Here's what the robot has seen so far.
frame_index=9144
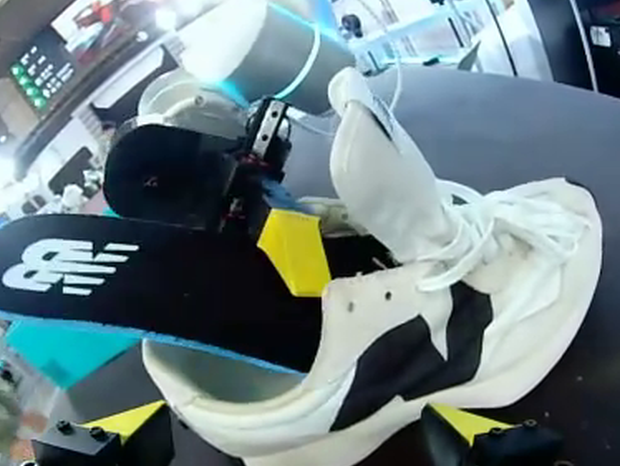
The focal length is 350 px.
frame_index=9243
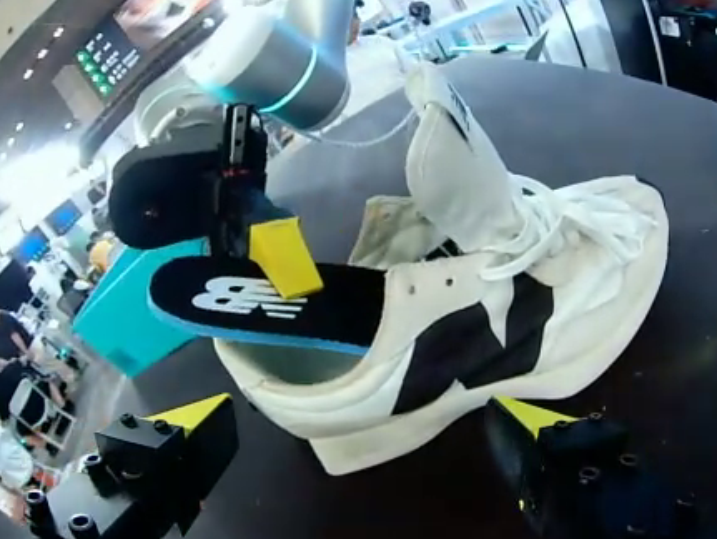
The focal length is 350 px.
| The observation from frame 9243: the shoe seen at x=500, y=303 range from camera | 15.0 cm |
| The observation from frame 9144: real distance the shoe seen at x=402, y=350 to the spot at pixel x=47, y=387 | 389.1 cm |
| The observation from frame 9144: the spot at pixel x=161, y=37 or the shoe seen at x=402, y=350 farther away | the spot at pixel x=161, y=37 |
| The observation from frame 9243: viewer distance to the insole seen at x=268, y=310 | 15.3 cm |
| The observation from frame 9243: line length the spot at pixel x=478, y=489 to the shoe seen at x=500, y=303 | 10.4 cm |
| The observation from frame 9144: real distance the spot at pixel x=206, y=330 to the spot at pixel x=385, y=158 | 9.1 cm |
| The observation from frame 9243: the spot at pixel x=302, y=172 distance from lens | 76.2 cm |
